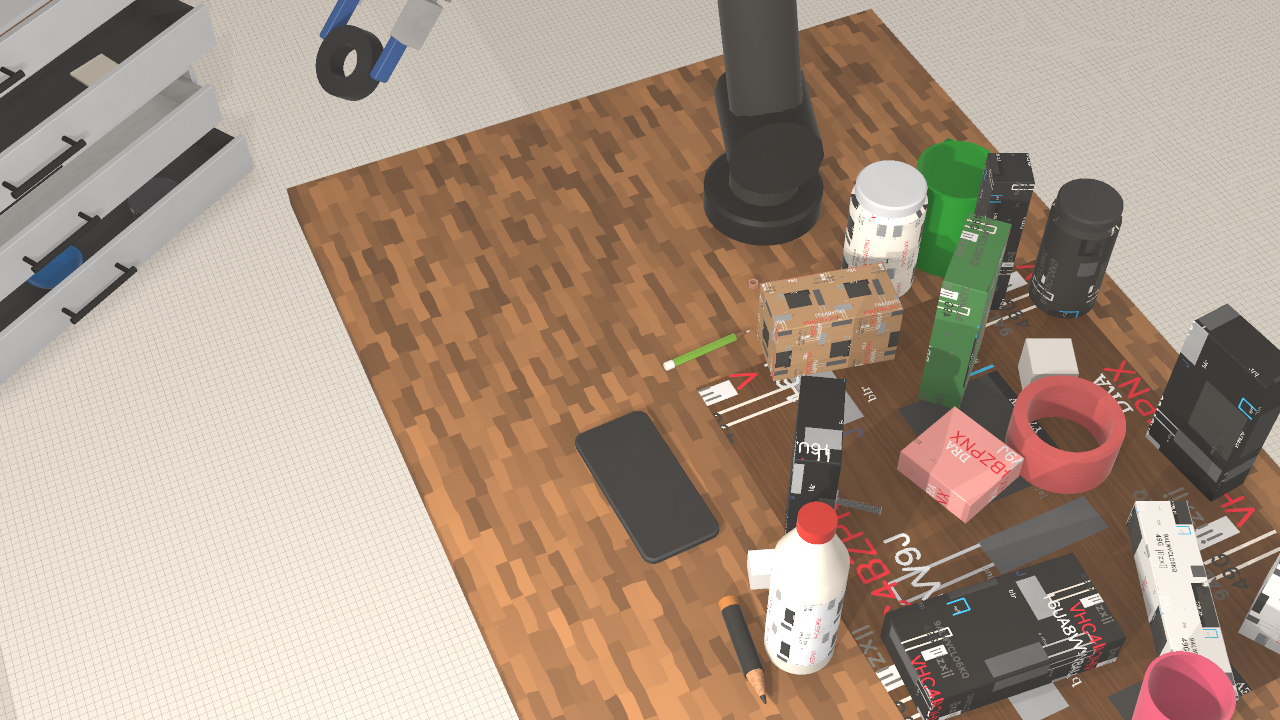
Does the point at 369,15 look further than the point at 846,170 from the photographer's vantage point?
Yes

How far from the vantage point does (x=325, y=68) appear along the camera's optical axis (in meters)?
1.417

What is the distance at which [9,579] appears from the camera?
2082 millimetres

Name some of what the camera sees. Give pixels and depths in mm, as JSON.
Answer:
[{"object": "pencil", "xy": [703, 350], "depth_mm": 1483}]

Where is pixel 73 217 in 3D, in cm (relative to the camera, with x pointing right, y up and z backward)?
(-86.3, 21.7, -232.7)

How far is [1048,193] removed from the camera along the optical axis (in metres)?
2.539

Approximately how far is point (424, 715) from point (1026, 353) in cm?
93.8

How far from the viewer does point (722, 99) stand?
5.012 feet

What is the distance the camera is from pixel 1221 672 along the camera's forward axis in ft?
3.781

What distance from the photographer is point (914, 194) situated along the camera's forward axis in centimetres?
143.9

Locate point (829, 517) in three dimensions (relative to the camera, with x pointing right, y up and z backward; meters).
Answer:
(0.142, -0.118, -1.143)

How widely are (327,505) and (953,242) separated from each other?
1040mm

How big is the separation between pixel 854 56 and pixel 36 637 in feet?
4.257

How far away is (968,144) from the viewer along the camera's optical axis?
4.980ft

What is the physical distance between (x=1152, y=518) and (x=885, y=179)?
396 mm

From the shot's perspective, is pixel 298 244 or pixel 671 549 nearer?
pixel 671 549

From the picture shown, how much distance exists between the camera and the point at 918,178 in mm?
1453

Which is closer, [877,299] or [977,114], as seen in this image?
[877,299]
